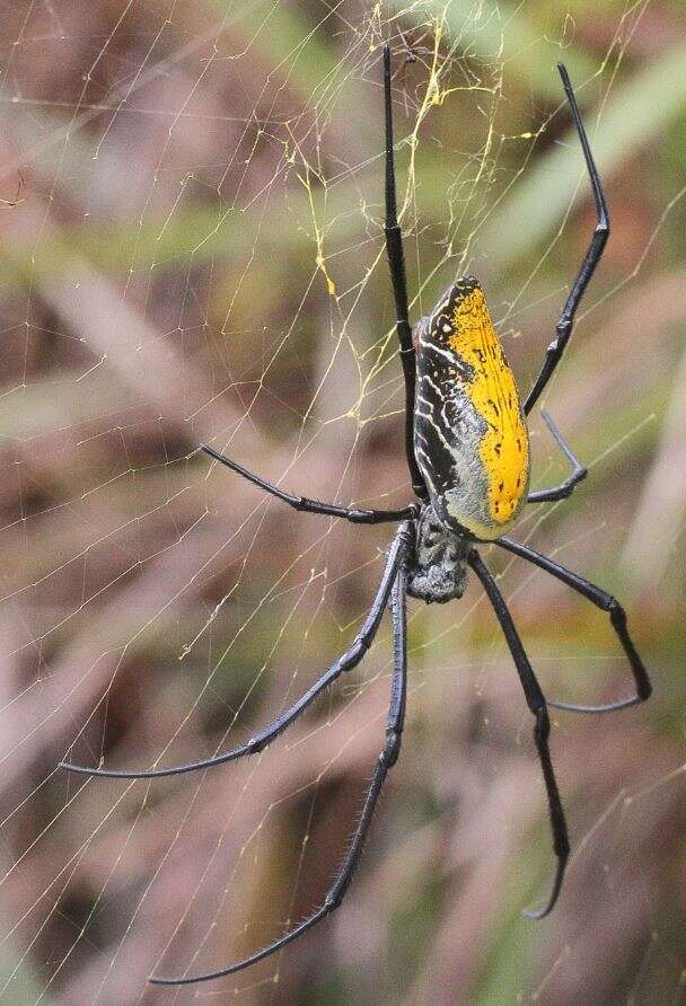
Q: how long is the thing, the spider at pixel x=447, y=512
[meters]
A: Approximately 0.115 metres
